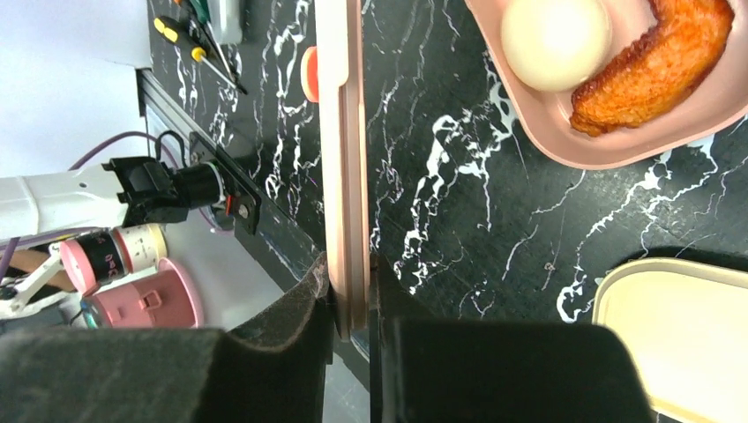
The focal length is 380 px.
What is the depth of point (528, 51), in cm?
18.9
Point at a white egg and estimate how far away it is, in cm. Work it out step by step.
Location: (557, 31)
Endpoints: (503, 45), (609, 45)
Span in pixels = 609 - 503 = 106 px
Real span ≈ 4.8 cm
Distance = focal length × real span / span in pixels = 380 × 4.8 / 106 = 17.2 cm
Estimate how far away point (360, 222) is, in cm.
10.3
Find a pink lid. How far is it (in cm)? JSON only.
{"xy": [76, 263], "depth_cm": 80.2}
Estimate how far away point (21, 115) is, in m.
0.606
